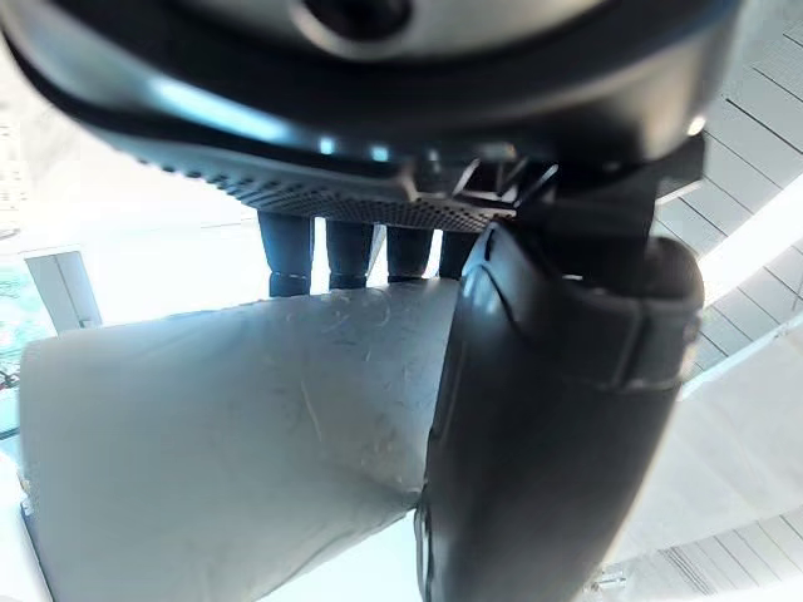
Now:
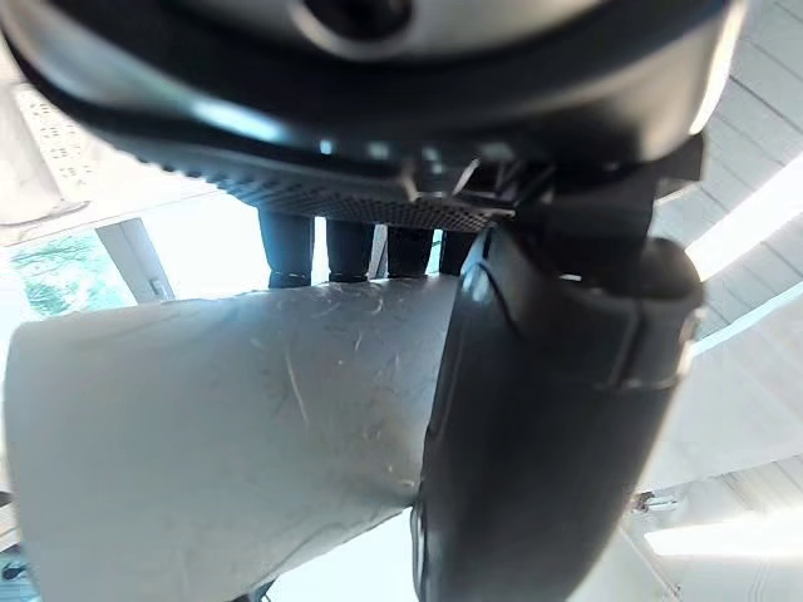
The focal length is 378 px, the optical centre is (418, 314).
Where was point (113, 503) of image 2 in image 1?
out of view
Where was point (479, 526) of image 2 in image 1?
on the gripper
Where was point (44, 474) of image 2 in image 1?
out of view
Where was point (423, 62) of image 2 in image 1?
on the gripper
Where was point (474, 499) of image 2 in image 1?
on the gripper
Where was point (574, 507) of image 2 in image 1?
on the gripper
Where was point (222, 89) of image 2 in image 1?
on the gripper
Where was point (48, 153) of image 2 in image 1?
out of view
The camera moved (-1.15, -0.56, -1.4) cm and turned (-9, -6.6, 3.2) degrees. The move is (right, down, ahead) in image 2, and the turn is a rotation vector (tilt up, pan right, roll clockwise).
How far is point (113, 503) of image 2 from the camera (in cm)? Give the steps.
Same point in image 1: out of view, so can't triangulate
Depth ~ 7.0 cm
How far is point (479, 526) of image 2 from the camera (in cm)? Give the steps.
Same point in image 1: it moves with the camera, so can't triangulate
Depth ~ 6.8 cm
